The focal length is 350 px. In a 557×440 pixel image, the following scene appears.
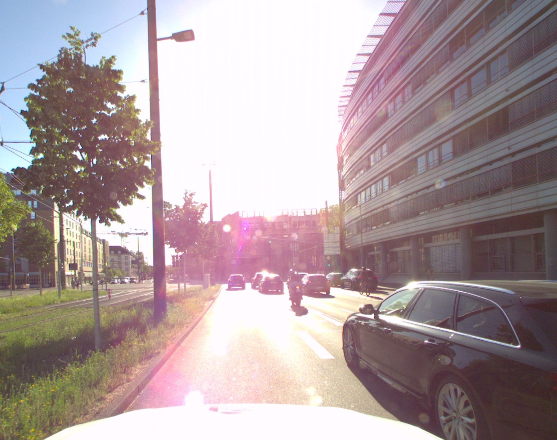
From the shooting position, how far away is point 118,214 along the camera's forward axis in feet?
21.4

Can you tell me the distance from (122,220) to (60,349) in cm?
273

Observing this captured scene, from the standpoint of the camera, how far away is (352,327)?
5588 millimetres

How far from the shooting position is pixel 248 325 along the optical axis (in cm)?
987

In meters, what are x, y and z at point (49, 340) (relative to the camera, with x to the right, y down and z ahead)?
(-5.18, 2.66, 6.99)

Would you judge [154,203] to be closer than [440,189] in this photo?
Yes

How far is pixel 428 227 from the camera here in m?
29.1

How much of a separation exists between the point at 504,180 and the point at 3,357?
25.3 metres

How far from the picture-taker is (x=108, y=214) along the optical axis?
6.22 metres

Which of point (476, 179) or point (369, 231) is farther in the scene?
point (369, 231)

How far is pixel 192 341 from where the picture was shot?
7.44 m

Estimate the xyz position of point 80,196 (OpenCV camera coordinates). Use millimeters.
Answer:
(-3689, -443, 6162)

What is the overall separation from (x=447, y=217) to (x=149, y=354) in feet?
84.2

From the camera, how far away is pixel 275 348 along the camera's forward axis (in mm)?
6815

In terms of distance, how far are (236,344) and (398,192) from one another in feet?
96.0

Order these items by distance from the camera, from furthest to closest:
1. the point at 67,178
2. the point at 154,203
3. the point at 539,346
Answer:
the point at 154,203 > the point at 67,178 > the point at 539,346

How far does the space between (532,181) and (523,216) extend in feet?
8.21

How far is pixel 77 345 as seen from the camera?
249 inches

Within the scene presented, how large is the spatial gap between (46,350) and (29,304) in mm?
16514

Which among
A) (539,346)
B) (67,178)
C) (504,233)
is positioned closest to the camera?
(539,346)

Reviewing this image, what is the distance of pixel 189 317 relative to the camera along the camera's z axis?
10.1m

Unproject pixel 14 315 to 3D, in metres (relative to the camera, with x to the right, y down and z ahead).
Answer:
(-12.36, 4.33, 14.43)

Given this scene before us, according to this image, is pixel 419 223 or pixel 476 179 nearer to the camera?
pixel 476 179
